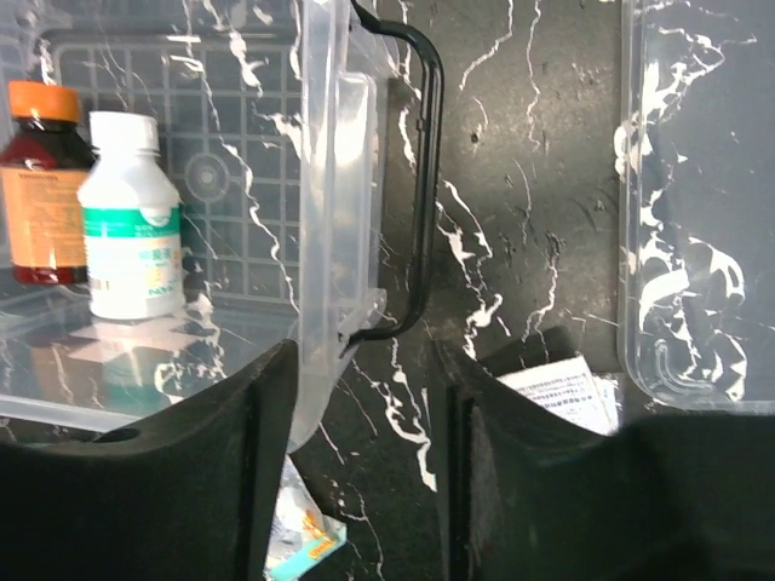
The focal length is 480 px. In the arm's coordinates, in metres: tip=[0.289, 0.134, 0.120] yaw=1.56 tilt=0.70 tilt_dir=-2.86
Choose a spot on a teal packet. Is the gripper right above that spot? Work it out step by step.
Teal packet: at (305, 535)
Spot straight below the gripper: (414, 285)
Offset right in the image ≈ -0.059 m
Offset up in the image ≈ -0.151 m
Image right, in the arm's axes = (cos(yaw), sin(yaw)) = (cos(1.56), sin(1.56)) = (0.011, 1.000)
Image up, in the arm's axes = (-sin(yaw), cos(yaw)) = (-1.000, 0.011)
Move = offset right · image right + offset up · image up = -0.059 · (0.011, 1.000) + (-0.151) · (-1.000, 0.011) = (0.150, -0.061) m
Target = tip + move = (0.289, 0.134) + (0.150, -0.061) = (0.439, 0.073) m
Length of the move = √(0.150² + (-0.061)²) = 0.162 m
Lined up (within 0.02 m)? 0.162 ≥ 0.02, so no
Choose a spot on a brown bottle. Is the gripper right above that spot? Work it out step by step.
Brown bottle: at (46, 160)
Spot straight below the gripper: (414, 285)
Offset right in the image ≈ -0.176 m
Offset up in the image ≈ 0.061 m
Image right, in the arm's axes = (cos(yaw), sin(yaw)) = (cos(1.56), sin(1.56)) = (0.011, 1.000)
Image up, in the arm's axes = (-sin(yaw), cos(yaw)) = (-1.000, 0.011)
Move = offset right · image right + offset up · image up = -0.176 · (0.011, 1.000) + 0.061 · (-1.000, 0.011) = (-0.063, -0.175) m
Target = tip + move = (0.289, 0.134) + (-0.063, -0.175) = (0.226, -0.041) m
Length of the move = √((-0.063)² + (-0.175)²) = 0.186 m
Lined up (within 0.02 m)? 0.186 ≥ 0.02, so no
